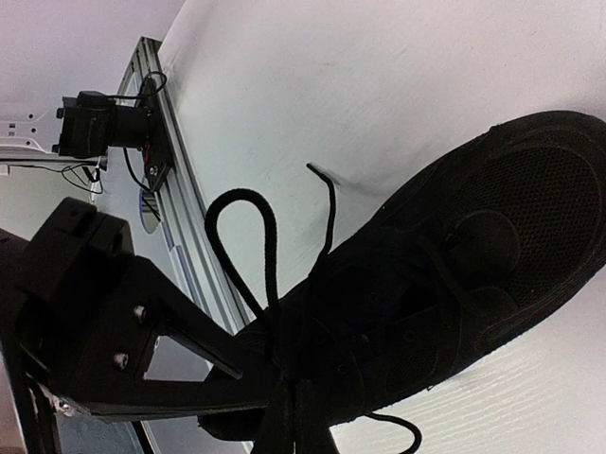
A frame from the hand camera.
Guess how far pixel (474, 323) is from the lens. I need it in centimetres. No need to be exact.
11 centimetres.
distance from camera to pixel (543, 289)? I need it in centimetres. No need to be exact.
10 centimetres.
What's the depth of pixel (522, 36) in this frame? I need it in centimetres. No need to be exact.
14 centimetres.
